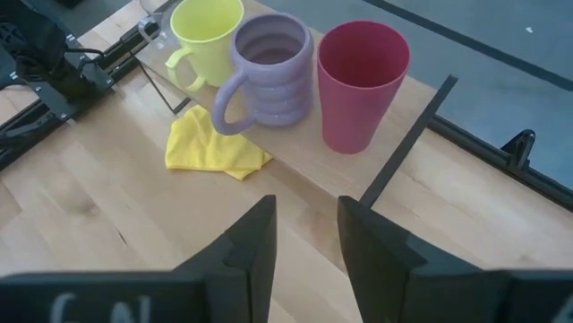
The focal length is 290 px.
How far is the handle seen at (227,128) in front of your fingers, counting only the direction they point?
A: 21.6 cm
B: 36.9 cm
Answer: A
By how much should the gripper move forward to bring its tips level with the yellow cloth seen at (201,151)?
A: 25.8 cm
B: 39.4 cm
Answer: B
What lateral offset separates the yellow cloth from the gripper's fingertips?
A: left by 16.2 cm
B: right by 16.2 cm
Answer: A
Does the handle seen at (227,128) appear on the left or right relative to the tool tip?
A: left
B: right
Answer: A
